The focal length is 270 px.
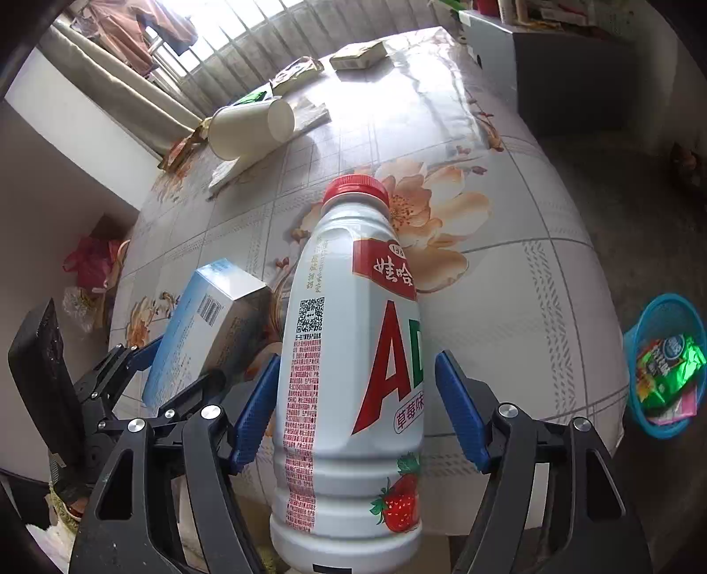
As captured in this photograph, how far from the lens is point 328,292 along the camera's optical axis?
0.10 meters

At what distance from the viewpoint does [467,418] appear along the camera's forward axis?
3.07 inches

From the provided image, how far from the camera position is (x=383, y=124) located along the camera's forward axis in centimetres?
21.5

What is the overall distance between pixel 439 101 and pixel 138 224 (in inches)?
22.28

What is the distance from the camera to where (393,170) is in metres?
0.19

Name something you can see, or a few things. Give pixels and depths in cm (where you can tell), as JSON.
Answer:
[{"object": "bottle", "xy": [349, 375], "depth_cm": 8.6}, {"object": "blue basket", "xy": [665, 309]}, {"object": "flowered table", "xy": [508, 283], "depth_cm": 12.8}]

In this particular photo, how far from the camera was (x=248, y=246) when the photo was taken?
8.53 inches

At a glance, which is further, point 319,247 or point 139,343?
point 139,343

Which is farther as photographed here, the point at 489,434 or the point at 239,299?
the point at 239,299

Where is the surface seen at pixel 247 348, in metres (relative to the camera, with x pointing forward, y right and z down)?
(0.176, -0.080, 0.039)

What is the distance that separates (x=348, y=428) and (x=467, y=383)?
1.77 inches

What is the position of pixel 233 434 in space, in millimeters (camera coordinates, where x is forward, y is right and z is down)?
(69, -40, 44)

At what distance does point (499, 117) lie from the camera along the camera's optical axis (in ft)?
0.57

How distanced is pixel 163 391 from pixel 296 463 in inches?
6.18

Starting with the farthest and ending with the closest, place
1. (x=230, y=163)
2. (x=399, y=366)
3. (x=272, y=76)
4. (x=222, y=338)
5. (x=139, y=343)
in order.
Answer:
(x=272, y=76) → (x=230, y=163) → (x=139, y=343) → (x=222, y=338) → (x=399, y=366)

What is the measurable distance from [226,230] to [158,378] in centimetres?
15.3

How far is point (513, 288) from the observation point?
0.13 m

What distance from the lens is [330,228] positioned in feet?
0.39
